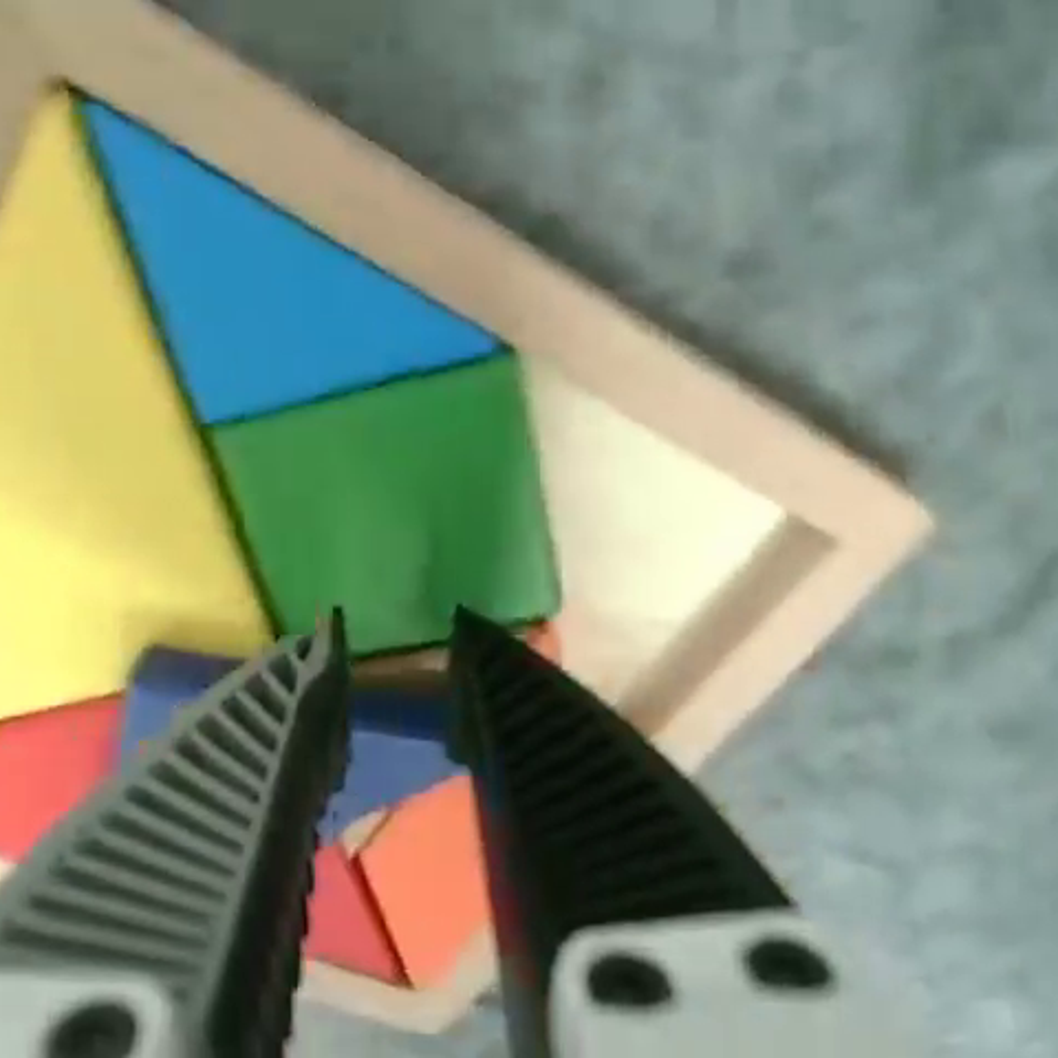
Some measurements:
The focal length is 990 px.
Input: What's the actual width across the green square at pixel [391, 501]? Measure in meters. Roughly is fine. Format: JSON
Output: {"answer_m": 0.04}
Input: What's the camera's distance to the green square at pixel [391, 501]? Measure in meters. Roughly is fine. Format: JSON
Output: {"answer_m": 0.13}
